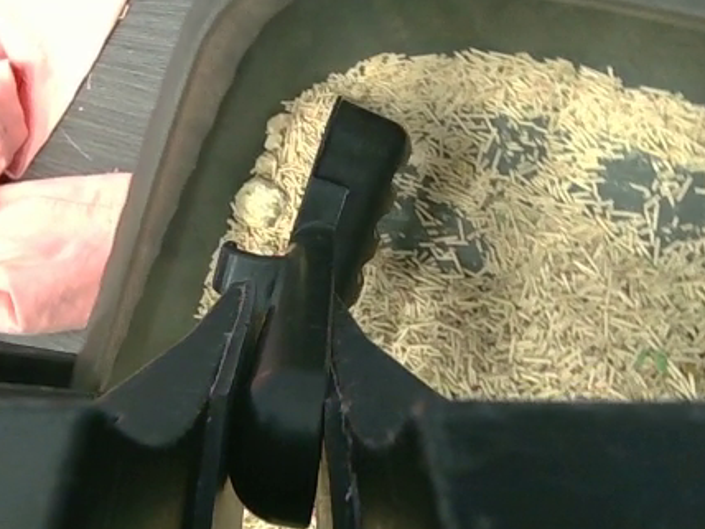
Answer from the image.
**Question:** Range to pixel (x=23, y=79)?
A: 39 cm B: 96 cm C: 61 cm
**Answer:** A

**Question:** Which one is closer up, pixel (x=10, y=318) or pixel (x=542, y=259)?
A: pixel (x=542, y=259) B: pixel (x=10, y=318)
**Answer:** A

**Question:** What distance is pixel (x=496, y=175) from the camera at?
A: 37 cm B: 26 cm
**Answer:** B

